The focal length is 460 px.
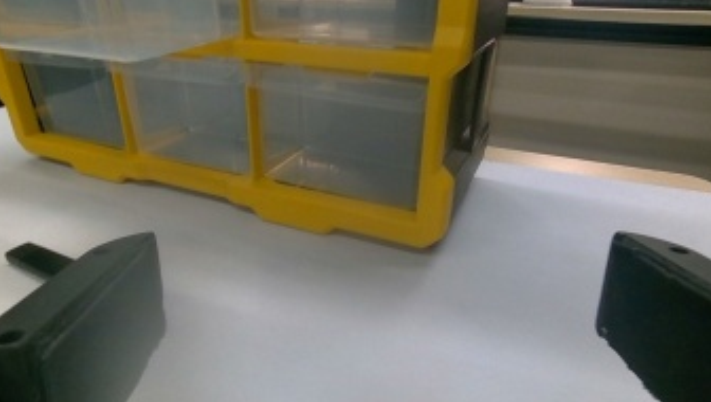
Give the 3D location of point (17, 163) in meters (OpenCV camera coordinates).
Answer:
(-0.306, -0.034, 0.404)

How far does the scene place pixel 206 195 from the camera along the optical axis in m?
0.351

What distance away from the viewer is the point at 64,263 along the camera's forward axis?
25.8 centimetres

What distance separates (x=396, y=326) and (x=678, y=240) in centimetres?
20.9

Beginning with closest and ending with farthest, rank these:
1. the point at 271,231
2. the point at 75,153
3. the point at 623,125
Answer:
the point at 271,231 → the point at 75,153 → the point at 623,125

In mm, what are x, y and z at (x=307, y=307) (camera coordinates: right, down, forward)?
(-25, 56, 238)

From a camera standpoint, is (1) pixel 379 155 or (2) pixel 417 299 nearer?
(2) pixel 417 299

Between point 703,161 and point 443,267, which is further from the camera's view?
point 703,161

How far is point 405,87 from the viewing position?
253mm

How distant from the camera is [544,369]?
20.5 cm

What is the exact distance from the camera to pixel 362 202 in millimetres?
295

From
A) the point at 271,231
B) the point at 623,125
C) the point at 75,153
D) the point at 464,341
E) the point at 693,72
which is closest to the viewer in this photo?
the point at 464,341

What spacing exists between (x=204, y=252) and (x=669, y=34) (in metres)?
1.280

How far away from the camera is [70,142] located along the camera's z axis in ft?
1.262

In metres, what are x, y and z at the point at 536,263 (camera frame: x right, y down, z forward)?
(0.109, 0.038, 0.280)

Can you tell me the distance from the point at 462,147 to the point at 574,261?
99 mm

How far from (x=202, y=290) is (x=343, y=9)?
17.5 centimetres

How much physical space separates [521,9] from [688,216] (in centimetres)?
105.6

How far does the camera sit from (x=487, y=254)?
28.6 centimetres

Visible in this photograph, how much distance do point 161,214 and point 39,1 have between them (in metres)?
0.193

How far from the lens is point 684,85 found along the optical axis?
1.160 meters

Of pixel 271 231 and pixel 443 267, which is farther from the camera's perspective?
pixel 271 231

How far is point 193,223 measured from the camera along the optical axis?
0.315 metres
